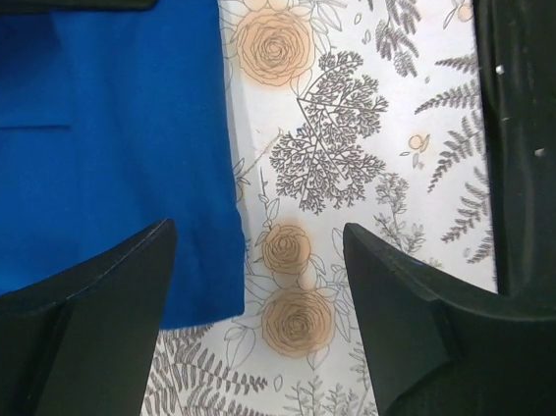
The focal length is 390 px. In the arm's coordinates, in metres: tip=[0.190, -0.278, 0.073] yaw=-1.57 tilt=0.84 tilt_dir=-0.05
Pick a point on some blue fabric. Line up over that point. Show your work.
Blue fabric: pixel (90, 130)
Spot straight below the gripper: (253, 213)
Offset right in the picture ≈ -0.078 m
Offset up in the picture ≈ 0.042 m
Picture right, in the arm's axes = (cos(yaw), sin(yaw)) = (cos(-1.57), sin(-1.57)) = (0.001, -1.000)
Picture up, in the arm's axes = (-sin(yaw), cos(yaw)) = (1.000, 0.001)
Move = offset right × picture right + offset up × picture up = -0.078 × (0.001, -1.000) + 0.042 × (1.000, 0.001) = (0.042, 0.078) m
Target = tip + move = (0.190, -0.278) + (0.042, 0.078) = (0.232, -0.200) m
Distance to move = √(0.042² + 0.078²) = 0.089 m
Lined up already (within 0.02 m)? 0.089 ≥ 0.02, so no
